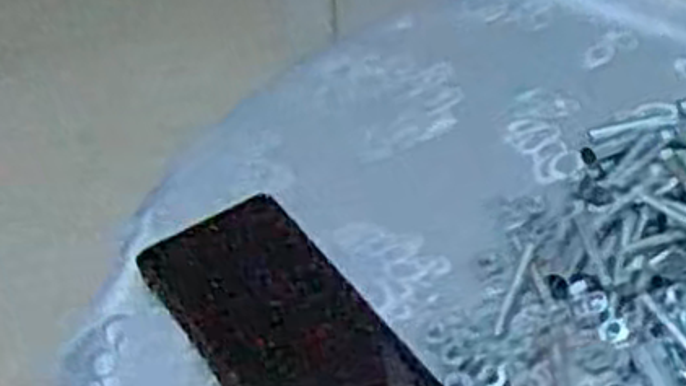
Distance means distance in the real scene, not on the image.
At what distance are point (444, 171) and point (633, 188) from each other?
0.101m

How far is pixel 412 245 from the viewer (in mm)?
589

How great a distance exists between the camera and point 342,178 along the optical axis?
2.095ft

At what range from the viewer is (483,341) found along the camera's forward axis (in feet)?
1.765

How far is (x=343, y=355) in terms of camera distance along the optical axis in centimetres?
53.8

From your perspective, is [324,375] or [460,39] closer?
[324,375]

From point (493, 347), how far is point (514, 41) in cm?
23.3

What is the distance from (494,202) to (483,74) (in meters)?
0.110

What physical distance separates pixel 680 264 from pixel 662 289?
0.016m

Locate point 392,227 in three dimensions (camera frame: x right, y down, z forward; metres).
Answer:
(0.025, 0.017, 0.599)

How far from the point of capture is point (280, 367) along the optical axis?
54.1 cm

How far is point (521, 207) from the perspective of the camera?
593 millimetres

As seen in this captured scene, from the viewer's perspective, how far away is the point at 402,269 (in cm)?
57.5

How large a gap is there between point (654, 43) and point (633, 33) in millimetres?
15

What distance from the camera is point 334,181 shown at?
63.7cm

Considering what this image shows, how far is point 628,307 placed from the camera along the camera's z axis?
535 millimetres

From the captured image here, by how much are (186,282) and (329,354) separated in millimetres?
81

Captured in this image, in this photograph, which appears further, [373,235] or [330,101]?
[330,101]

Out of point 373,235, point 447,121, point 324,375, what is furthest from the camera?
point 447,121

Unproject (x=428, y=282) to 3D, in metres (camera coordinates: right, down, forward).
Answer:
(0.041, 0.043, 0.569)

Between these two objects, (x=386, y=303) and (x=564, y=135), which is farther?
(x=564, y=135)

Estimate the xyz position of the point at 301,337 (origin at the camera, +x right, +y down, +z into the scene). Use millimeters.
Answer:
(-19, 66, 548)

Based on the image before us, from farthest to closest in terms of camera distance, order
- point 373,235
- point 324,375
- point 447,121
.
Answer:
point 447,121, point 373,235, point 324,375
